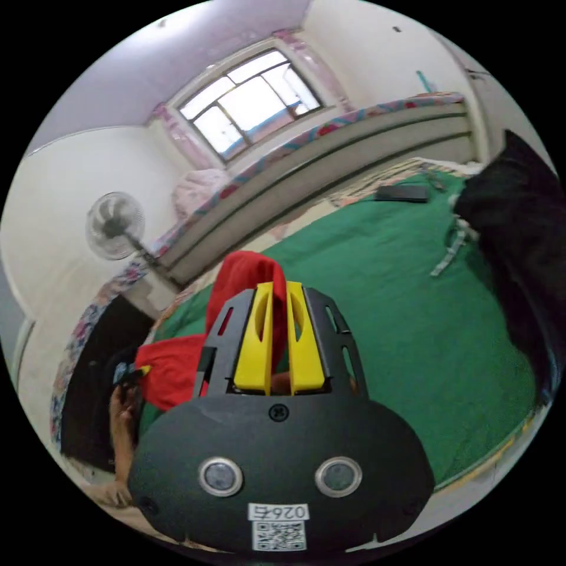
Operator: Distance of pixel (x=390, y=357) from the lens? In mm, please. No need to be exact. Digits only.
Robot: 219
Operator: Work out how far pixel (x=340, y=173) is from the camera's viewpoint. In mm, please. No need to be exact. Digits only.
Robot: 1068
Operator: Taking 5000 mm as the threshold, is pixel (x=162, y=183) beyond it from the camera? Yes or no?
Robot: No.
Operator: what is distance of pixel (x=333, y=141) to the camera
In mm, please. No need to be exact. Digits only.
Robot: 892
